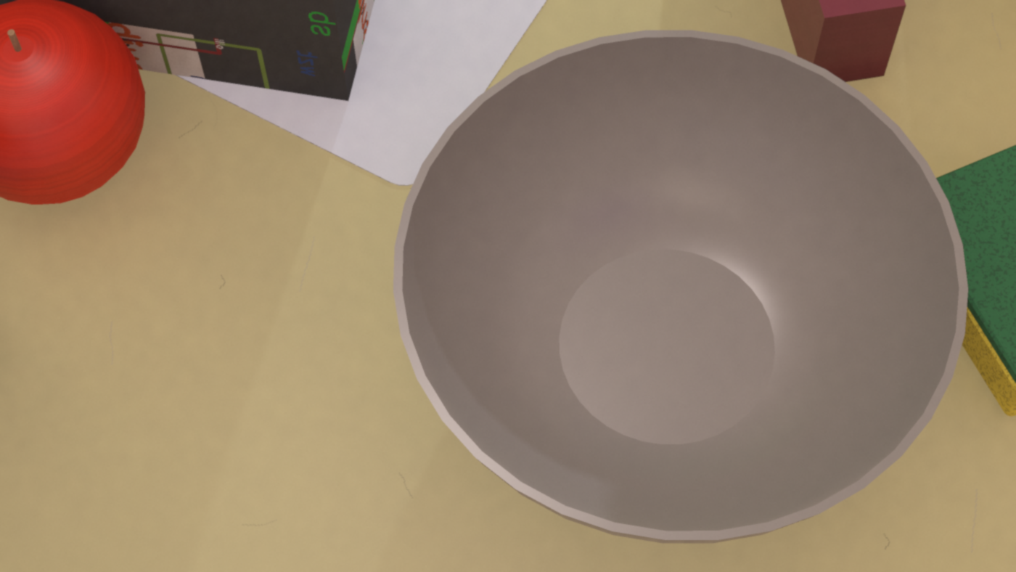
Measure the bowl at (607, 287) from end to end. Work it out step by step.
True size ≈ 19.0 cm
Endpoints: (393, 291), (966, 282)
Apparent size = √((966 − 393)² + (291 − 282)²) = 573 px
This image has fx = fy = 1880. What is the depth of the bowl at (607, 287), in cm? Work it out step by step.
Depth = focal length × true size ÷ apparent size = 1880 × 19.0 ÷ 573 = 62.3 cm
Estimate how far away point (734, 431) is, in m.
0.663
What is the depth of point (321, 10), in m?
0.677
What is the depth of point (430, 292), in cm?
64.8
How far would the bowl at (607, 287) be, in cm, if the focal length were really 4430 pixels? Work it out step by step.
Depth = focal length × true size ÷ apparent size = 4430 × 19.0 ÷ 573 = 146.9 cm
